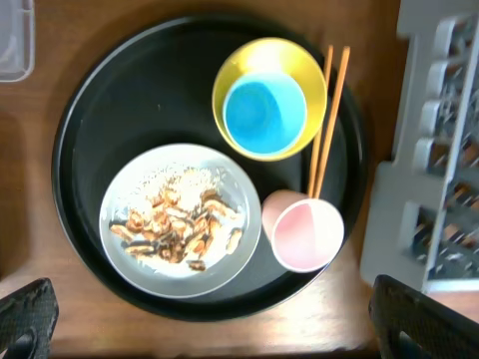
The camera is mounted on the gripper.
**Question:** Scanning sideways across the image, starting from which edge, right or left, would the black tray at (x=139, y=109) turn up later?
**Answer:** right

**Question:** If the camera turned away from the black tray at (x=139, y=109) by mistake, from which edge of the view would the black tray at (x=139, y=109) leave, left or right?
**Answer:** left

